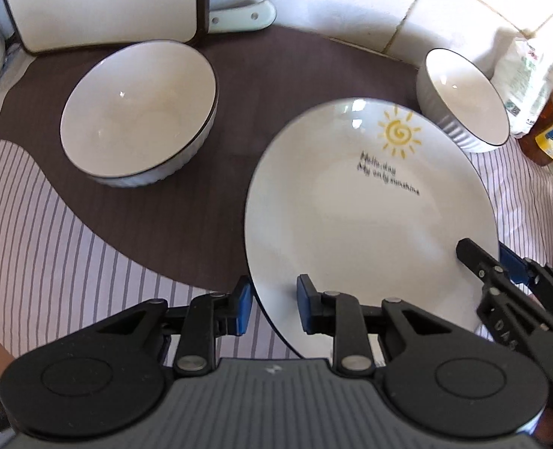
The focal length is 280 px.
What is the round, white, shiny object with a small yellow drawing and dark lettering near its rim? A plate
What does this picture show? A black gripper with blue-lined fingers reaches toward a large white plate with a yellow sun design, with white cups or bowls standing around it on a dark brown and striped surface.
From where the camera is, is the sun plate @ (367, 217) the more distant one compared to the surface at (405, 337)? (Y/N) Y
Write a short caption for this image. A robot gripper hovers at the edge of a decorated white plate among white dishes.
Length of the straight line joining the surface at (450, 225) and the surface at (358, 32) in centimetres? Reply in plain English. Best guess: 23.4 centimeters.
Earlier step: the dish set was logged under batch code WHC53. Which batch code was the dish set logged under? WHC53
